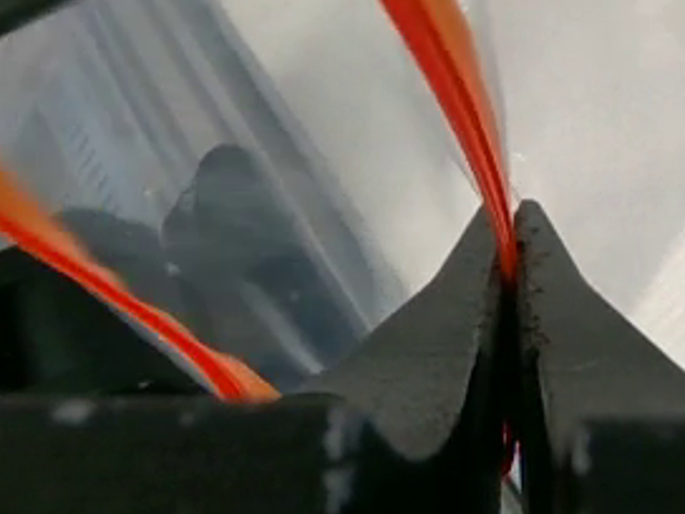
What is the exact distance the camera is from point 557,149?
0.389m

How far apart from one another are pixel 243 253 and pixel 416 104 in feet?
0.403

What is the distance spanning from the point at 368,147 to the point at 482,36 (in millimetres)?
78

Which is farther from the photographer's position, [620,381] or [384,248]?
[384,248]

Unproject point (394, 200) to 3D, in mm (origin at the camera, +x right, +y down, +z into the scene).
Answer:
(23, -28, 449)

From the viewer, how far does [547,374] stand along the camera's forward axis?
0.089m

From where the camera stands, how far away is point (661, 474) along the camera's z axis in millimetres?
33

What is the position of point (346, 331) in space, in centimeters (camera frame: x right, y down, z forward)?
(0.2, 3.2, 46.4)

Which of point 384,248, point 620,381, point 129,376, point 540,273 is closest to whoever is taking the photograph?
point 620,381

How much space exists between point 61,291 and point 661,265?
222mm

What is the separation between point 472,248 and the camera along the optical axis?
5.35 inches

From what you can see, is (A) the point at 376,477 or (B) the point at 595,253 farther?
(B) the point at 595,253

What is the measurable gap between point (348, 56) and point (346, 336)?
132 millimetres

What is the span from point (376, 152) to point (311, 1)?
9.2 cm

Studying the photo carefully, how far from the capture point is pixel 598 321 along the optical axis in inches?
4.15

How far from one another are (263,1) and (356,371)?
0.448 metres

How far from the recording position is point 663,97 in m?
0.355

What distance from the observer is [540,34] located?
394 mm

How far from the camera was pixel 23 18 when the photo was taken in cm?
16.3

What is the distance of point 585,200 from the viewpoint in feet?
1.249

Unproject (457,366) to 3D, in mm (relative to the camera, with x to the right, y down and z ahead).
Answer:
(11, 10, 94)

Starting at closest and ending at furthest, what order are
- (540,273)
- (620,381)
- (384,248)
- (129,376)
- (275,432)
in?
(275,432) < (620,381) < (540,273) < (129,376) < (384,248)
